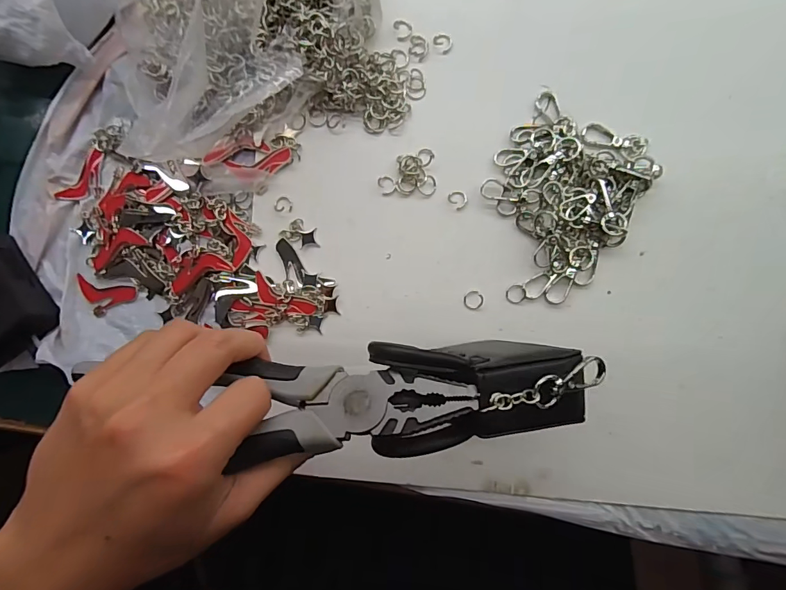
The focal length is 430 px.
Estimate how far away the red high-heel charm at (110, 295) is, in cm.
31.0
